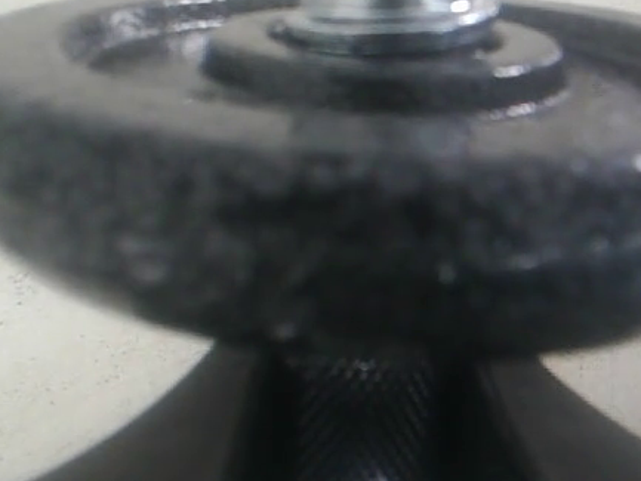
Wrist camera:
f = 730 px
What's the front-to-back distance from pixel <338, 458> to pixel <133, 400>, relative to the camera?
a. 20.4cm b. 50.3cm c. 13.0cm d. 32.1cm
c.
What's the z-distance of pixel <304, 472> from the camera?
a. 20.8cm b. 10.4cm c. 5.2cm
b.
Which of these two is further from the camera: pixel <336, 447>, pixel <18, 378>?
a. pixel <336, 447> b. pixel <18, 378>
b.
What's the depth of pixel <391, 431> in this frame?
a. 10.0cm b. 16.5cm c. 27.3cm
a.
